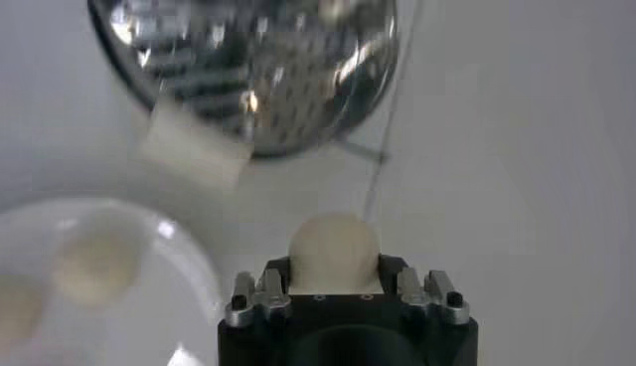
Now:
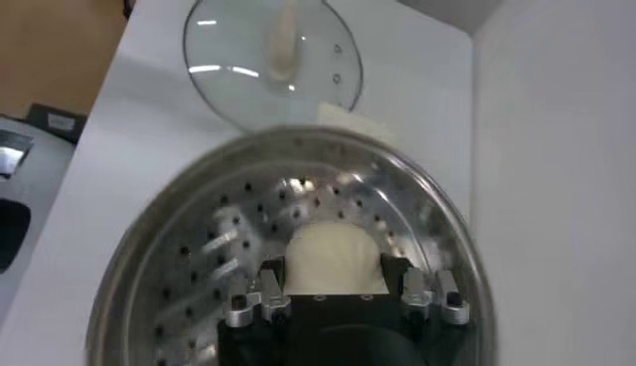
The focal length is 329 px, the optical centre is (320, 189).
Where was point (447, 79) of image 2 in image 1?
out of view
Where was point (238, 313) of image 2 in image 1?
on the gripper
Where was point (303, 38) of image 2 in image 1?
out of view
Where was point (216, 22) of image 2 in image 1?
out of view
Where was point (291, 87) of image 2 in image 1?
out of view
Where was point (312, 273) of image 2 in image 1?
moved
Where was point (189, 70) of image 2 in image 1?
out of view
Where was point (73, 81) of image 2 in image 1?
out of view
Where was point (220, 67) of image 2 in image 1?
out of view
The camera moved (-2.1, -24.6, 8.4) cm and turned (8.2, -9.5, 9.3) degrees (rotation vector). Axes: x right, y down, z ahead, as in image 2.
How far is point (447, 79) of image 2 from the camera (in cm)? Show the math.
Match in image 1: out of view, so can't triangulate
Estimated depth ≈ 62.3 cm
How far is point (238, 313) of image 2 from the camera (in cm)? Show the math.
Match in image 1: it moves with the camera, so can't triangulate
Estimated depth ≈ 14.4 cm
